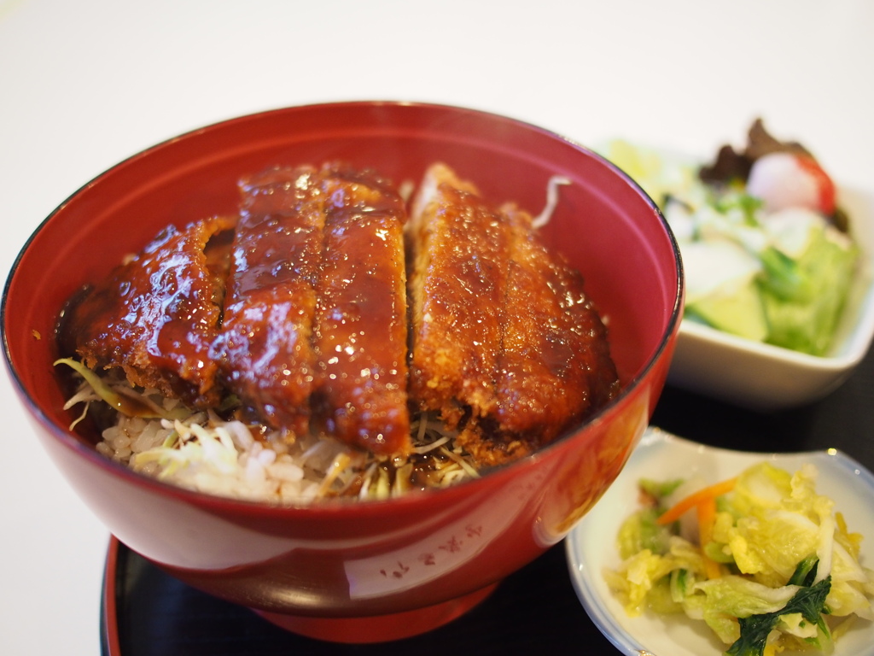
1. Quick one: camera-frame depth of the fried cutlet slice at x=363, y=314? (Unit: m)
0.174
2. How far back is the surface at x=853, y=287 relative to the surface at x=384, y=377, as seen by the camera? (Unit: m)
0.122
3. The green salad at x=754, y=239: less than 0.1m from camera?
no
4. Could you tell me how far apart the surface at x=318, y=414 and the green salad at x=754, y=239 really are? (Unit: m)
0.181
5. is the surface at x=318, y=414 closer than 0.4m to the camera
yes
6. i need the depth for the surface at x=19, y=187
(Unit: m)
0.329
